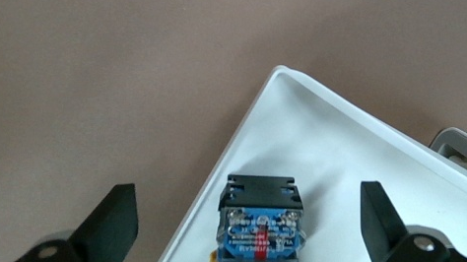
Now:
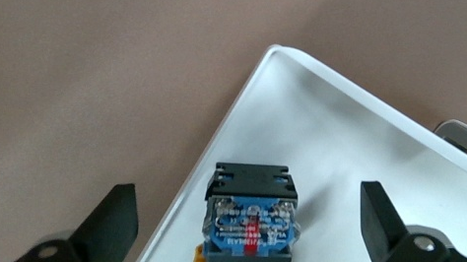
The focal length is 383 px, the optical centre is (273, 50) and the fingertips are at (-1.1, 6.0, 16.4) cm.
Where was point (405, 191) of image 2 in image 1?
[403, 198]
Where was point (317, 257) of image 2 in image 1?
[322, 261]
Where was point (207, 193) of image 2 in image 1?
[220, 204]
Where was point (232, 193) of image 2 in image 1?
[243, 205]
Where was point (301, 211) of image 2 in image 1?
[306, 219]
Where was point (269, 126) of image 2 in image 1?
[276, 139]
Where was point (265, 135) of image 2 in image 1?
[272, 147]
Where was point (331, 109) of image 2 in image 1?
[333, 125]
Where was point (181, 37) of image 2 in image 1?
[192, 53]
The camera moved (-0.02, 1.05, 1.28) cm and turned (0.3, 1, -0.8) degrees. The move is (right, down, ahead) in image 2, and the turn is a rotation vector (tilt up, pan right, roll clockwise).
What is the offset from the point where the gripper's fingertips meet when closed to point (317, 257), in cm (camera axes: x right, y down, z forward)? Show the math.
Match in image 1: (322, 261)
Lens distortion: small
Corrected for the turn = (322, 261) rotated by (-0.3, -1, 0.8) degrees = (312, 264)
Disparity in y = 264 - 257 = 7 px, too small to triangulate
Depth by eye ~ 23.6 cm
Right of the camera ~ 2.8 cm
Down from the camera ~ 12.9 cm
Offset = (right, down, depth) - fingertips = (2.8, 12.9, 23.6) - (-1.1, 6.0, 16.4) = (3.9, 6.9, 7.2) cm
Between the fingers? no
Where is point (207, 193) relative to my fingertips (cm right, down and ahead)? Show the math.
Match in image 1: (220, 204)
Lens distortion: small
Corrected for the turn = (220, 204) rotated by (-0.3, -1, 0.8) degrees = (211, 206)
Disparity in y = 206 - 193 = 13 px
Pixels from centre = 206 - 50 = 156 px
Depth = (focal length * move down - pixels from centre * move ahead) / disparity = (383 * 1.05 - 156 * 1.28) / 13 = (402.15 - 199.68) / 13 = 202.47 / 13 = 15.6 cm
Right of the camera = (x - centre x) * depth / focal length = (207 - 273) * 15.6 / 383 = -2.7 cm
Down from the camera = (y - centre y) * depth / focal length = (193 - 50) * 15.6 / 383 = 5.8 cm
Offset = (right, down, depth) - fingertips = (-2.7, 5.8, 15.6) - (-1.1, 6.0, 16.4) = (-1.6, -0.2, -0.8) cm
Between the fingers? yes
